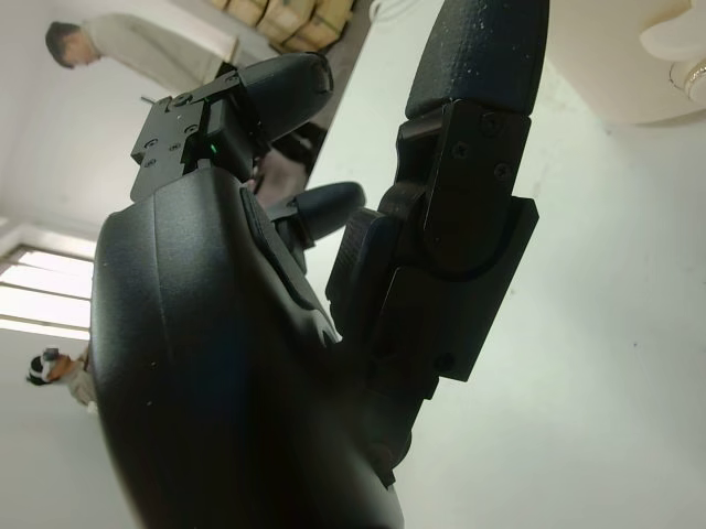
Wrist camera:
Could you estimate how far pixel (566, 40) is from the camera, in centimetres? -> 13.5
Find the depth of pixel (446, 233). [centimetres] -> 7.2
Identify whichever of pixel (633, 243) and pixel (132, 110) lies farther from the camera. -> pixel (132, 110)
